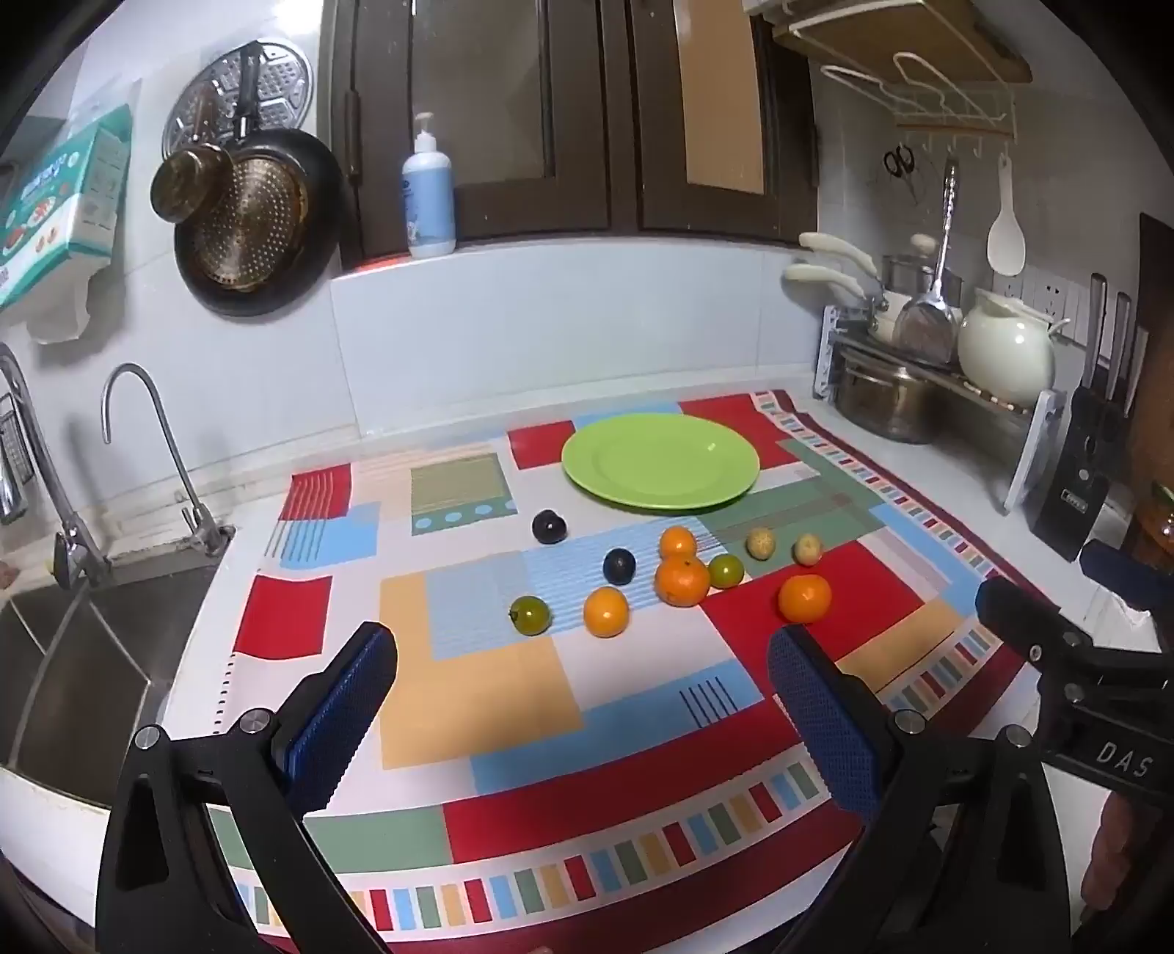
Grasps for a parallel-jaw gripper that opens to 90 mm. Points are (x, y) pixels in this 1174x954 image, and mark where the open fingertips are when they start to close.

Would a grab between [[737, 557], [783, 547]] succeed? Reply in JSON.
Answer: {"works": true}

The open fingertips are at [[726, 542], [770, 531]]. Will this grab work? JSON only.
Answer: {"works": false, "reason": "slips"}

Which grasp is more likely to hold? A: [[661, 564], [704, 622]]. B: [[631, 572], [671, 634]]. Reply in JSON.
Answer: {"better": "A", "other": "slips"}

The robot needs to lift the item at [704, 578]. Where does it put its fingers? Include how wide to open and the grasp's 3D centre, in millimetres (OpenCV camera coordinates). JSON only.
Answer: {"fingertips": [[655, 564], [707, 622]], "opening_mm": 72, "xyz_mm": [73, 70, 327]}

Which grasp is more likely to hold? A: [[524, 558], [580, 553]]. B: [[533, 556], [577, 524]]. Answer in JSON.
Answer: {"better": "B", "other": "misses"}

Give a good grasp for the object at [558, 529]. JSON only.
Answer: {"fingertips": [[524, 537], [576, 532]]}

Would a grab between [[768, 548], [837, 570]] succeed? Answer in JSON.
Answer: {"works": false, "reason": "blocked"}

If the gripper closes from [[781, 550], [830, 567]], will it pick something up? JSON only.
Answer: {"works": true}

